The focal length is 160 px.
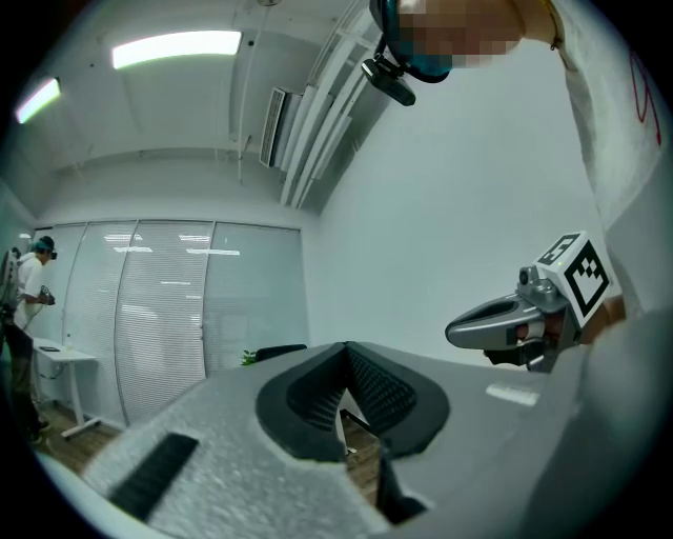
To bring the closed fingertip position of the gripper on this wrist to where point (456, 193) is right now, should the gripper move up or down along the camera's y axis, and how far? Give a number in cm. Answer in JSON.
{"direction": "up", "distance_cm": 51.2}

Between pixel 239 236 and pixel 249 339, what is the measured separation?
1.417 m

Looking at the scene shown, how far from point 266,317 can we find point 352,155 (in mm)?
2428

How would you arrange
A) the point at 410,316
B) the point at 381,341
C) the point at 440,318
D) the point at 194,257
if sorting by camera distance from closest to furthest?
the point at 440,318 < the point at 410,316 < the point at 381,341 < the point at 194,257

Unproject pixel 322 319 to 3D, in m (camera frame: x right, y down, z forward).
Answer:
(-0.231, 0.710, 2.169)

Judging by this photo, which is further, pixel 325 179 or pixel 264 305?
pixel 325 179

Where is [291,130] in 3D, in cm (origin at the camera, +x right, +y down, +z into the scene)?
(-55.0, -163.4, 147.0)

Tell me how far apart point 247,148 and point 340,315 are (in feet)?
9.730

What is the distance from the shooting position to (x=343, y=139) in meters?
2.017

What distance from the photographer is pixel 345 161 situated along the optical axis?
2.036 meters

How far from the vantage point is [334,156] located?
224.1 cm

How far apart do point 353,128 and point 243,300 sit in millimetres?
2804

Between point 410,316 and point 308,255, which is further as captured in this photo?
point 308,255

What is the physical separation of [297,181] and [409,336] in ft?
8.190

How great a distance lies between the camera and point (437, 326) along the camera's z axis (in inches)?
33.54

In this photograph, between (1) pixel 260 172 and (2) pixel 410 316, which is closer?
(2) pixel 410 316

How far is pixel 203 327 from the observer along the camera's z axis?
57.57 inches

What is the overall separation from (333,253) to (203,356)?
6.774ft

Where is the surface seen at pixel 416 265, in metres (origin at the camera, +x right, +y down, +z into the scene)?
(0.539, -0.023, 1.030)

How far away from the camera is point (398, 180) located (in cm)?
119.5

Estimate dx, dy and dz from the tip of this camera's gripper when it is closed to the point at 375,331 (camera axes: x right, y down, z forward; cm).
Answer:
(31.8, 49.1, 121.3)

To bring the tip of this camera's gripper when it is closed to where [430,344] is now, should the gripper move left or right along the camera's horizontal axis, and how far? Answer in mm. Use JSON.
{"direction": "right", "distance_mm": 576}

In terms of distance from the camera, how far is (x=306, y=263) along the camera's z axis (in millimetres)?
2369

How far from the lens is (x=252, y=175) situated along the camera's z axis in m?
2.450

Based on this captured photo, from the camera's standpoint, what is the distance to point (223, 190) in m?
2.107

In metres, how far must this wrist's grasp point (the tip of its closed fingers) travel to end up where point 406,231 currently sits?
1.176

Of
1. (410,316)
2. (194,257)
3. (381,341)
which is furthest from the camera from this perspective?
(194,257)
